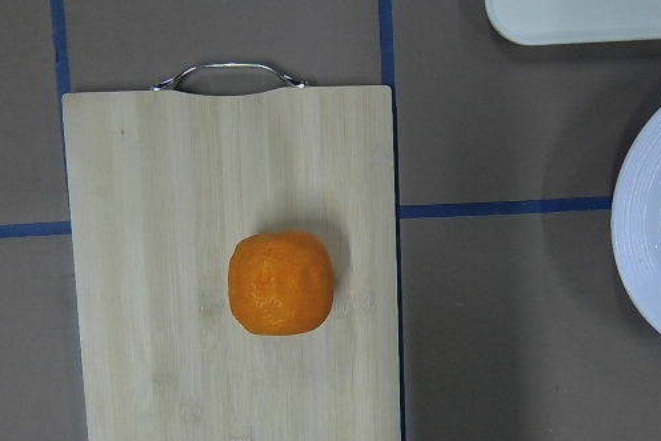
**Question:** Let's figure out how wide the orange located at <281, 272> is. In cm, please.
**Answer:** 7.2 cm.

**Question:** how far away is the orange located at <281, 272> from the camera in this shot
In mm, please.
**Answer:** 414 mm.

